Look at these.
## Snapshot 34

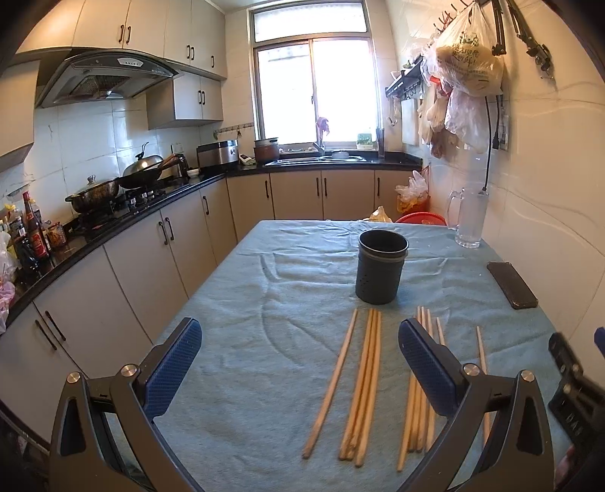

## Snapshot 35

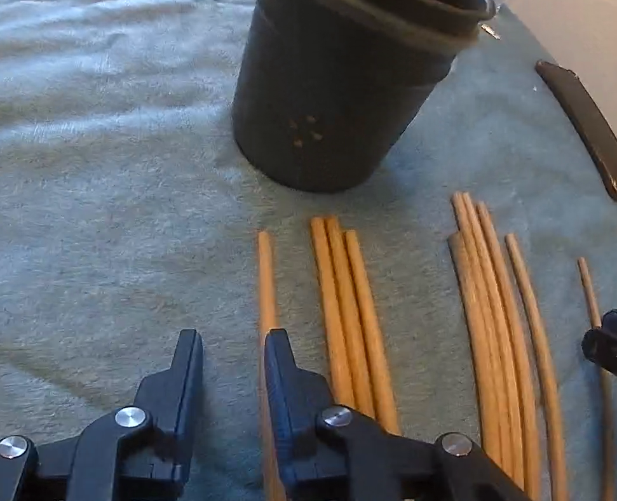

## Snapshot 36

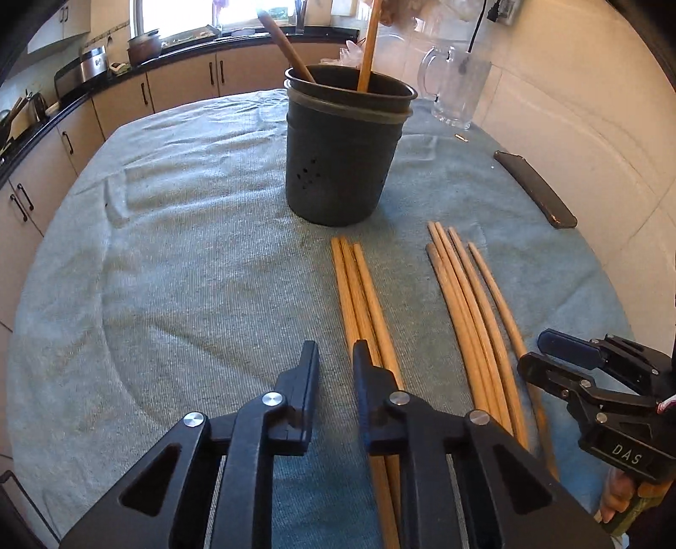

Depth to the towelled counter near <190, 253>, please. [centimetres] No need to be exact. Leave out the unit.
16
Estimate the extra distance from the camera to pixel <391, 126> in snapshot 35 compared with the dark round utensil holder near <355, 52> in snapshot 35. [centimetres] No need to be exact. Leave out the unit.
4
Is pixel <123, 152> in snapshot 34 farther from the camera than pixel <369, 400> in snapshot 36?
Yes
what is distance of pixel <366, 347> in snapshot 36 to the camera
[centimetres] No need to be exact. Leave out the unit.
12
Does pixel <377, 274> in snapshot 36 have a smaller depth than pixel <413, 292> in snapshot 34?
Yes
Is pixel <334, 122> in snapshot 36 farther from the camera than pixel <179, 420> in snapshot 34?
No
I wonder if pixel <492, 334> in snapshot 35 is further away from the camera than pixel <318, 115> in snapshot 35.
Yes
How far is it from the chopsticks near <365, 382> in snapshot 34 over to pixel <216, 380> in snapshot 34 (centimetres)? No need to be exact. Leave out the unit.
18
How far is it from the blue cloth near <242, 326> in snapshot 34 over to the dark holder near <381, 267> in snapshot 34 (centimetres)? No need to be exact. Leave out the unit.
23
